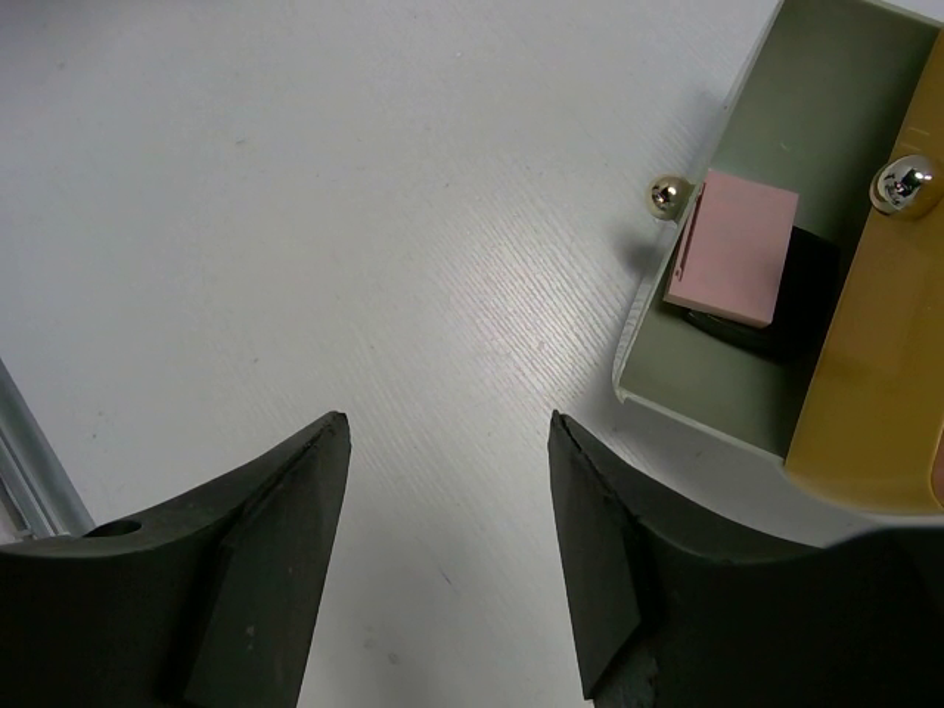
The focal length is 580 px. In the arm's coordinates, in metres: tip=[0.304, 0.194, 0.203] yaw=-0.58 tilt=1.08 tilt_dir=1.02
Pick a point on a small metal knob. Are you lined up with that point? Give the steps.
Small metal knob: pixel (906, 191)
Going straight down, the gripper lands at: (477, 452)
Error right in the picture ≈ 0.155 m
Error up in the picture ≈ 0.088 m
Picture right, in the arm's axes = (cos(yaw), sin(yaw)) = (cos(-0.58), sin(-0.58)) = (0.836, -0.548)
Picture up, in the arm's axes = (-sin(yaw), cos(yaw)) = (0.548, 0.836)
Move = error right × picture right + error up × picture up = 0.155 × (0.836, -0.548) + 0.088 × (0.548, 0.836) = (0.178, -0.011) m
New position = tip + move = (0.304, 0.194) + (0.178, -0.011) = (0.482, 0.183) m
Distance to move = √(0.178² + (-0.011)²) = 0.178 m
Lined up (within 0.02 m)? 0.178 ≥ 0.02, so no
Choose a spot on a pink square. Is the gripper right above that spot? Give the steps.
Pink square: pixel (735, 235)
Going straight down, the gripper lands at: (477, 452)
Error right in the picture ≈ 0.131 m
Error up in the picture ≈ 0.108 m
Picture right, in the arm's axes = (cos(yaw), sin(yaw)) = (cos(-0.58), sin(-0.58)) = (0.836, -0.548)
Picture up, in the arm's axes = (-sin(yaw), cos(yaw)) = (0.548, 0.836)
Move = error right × picture right + error up × picture up = 0.131 × (0.836, -0.548) + 0.108 × (0.548, 0.836) = (0.169, 0.018) m
New position = tip + move = (0.304, 0.194) + (0.169, 0.018) = (0.473, 0.212) m
Distance to move = √(0.169² + 0.018²) = 0.170 m
Lined up (within 0.02 m)? 0.170 ≥ 0.02, so no
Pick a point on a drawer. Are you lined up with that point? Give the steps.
Drawer: pixel (817, 106)
Going straight down, the gripper lands at: (477, 452)
Error right in the picture ≈ 0.169 m
Error up in the picture ≈ 0.168 m
Picture right, in the arm's axes = (cos(yaw), sin(yaw)) = (cos(-0.58), sin(-0.58)) = (0.836, -0.548)
Picture up, in the arm's axes = (-sin(yaw), cos(yaw)) = (0.548, 0.836)
Move = error right × picture right + error up × picture up = 0.169 × (0.836, -0.548) + 0.168 × (0.548, 0.836) = (0.233, 0.048) m
New position = tip + move = (0.304, 0.194) + (0.233, 0.048) = (0.537, 0.242) m
Distance to move = √(0.233² + 0.048²) = 0.238 m
Lined up (within 0.02 m)? 0.238 ≥ 0.02, so no
